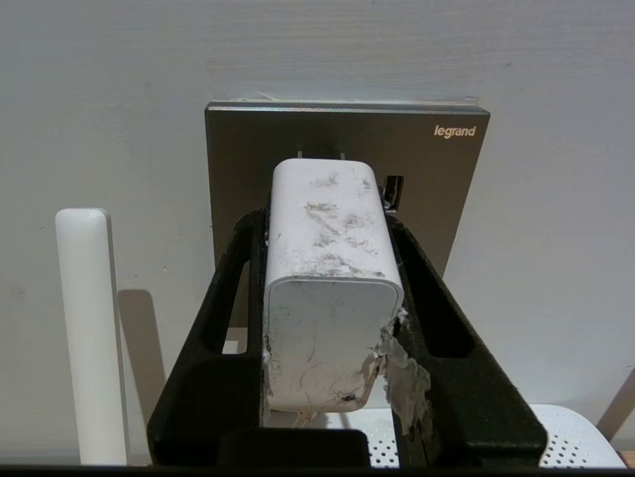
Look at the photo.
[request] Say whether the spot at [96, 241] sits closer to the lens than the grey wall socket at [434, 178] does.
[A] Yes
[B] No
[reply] A
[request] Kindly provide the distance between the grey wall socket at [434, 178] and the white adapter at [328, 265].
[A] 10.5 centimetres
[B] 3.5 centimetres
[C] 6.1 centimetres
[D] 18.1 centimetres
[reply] C
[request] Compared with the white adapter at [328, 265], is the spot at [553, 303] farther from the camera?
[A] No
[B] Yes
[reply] B
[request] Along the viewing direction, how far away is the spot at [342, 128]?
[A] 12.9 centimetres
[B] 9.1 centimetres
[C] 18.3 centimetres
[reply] A
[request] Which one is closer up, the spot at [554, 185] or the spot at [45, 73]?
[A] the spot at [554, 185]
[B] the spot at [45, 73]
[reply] B
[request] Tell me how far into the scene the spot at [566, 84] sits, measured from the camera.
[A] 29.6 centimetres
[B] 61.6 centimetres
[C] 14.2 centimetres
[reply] C
